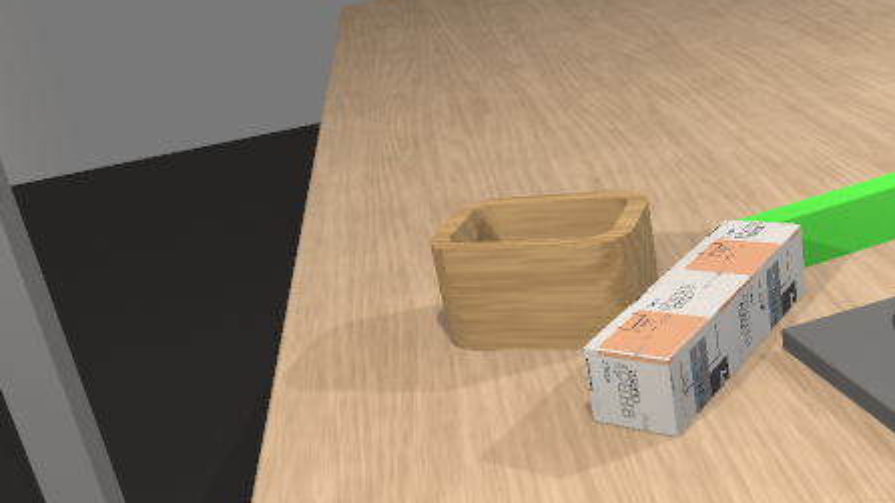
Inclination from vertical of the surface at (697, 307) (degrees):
89°
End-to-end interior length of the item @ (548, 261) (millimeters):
71 millimeters
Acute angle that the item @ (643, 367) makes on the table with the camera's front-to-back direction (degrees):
41°
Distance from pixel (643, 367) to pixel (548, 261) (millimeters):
81 millimeters
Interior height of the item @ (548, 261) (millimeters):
38 millimeters
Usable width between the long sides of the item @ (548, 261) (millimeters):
45 millimeters
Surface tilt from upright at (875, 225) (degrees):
0°
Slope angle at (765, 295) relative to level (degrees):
90°
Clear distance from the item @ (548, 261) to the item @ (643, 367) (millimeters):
15 millimeters
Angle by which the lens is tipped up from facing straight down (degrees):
69°
